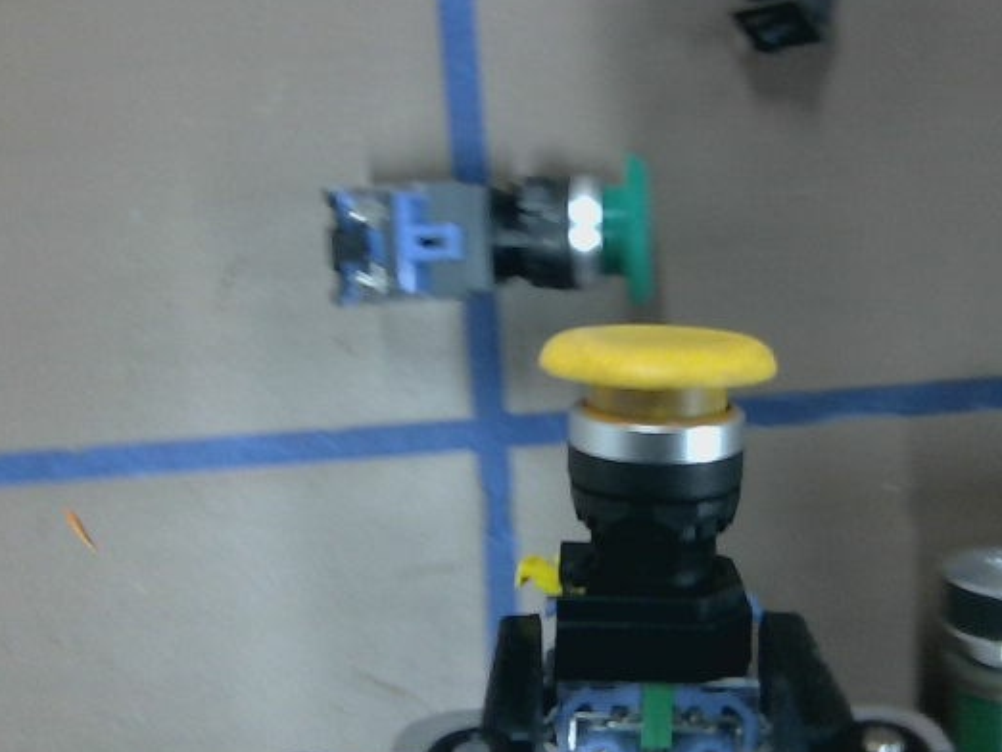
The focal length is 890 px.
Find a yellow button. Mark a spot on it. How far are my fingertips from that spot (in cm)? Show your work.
Where the fingertips would meet: at (648, 667), depth ≈ 16.0 cm
Yellow button: at (640, 355), depth ≈ 12.8 cm
Forward = object depth - fingertip depth = 12.8 - 16.0 = -3.2 cm
Right of the fingertips ≈ -0.4 cm
Down from the fingertips ≈ -5.6 cm
Total distance = sqrt(forward^2 + right^2 + down^2) = sqrt((-3.2)^2 + (-0.4)^2 + (-5.6)^2) = 6.5 cm
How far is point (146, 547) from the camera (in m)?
0.260
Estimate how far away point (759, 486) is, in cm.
26.3
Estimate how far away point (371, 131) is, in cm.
24.7
